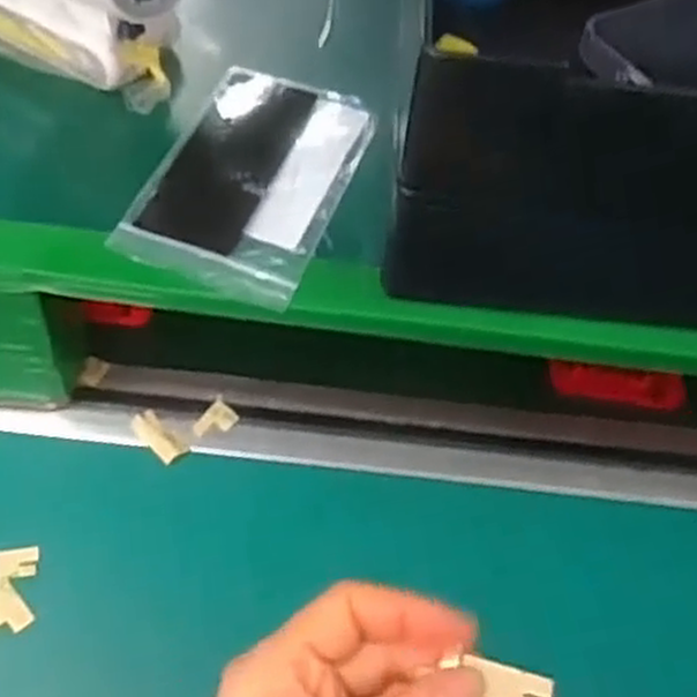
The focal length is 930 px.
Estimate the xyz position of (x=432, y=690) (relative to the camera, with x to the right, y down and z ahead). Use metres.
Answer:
(0.025, 0.101, 0.288)

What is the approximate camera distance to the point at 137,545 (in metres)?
0.386

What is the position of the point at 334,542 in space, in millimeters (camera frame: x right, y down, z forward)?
(-7, 82, 401)

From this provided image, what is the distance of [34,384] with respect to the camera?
389 millimetres

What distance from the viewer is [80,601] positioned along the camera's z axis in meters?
0.372

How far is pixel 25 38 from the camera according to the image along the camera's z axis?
0.373 metres

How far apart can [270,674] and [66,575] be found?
0.132m

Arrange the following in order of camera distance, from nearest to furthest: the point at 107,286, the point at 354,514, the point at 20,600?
the point at 107,286, the point at 20,600, the point at 354,514

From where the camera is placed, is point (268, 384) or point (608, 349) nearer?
point (608, 349)

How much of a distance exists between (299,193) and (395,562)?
16.8 cm

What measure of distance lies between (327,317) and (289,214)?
42 mm

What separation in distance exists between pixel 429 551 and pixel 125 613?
0.132m

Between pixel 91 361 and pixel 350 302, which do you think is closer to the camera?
pixel 350 302

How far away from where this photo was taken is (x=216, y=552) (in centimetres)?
39.0

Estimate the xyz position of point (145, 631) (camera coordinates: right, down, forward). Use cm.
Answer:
(-8.0, 11.1, 37.3)

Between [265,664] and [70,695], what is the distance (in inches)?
4.55

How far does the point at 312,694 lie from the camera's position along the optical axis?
283 mm

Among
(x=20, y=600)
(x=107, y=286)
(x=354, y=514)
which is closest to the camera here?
(x=107, y=286)

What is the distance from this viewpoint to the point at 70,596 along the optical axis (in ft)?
1.222

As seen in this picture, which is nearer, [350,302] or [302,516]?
[350,302]

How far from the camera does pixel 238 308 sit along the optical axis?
334 millimetres

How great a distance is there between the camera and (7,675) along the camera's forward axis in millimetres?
355

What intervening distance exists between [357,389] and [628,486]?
13.0 cm
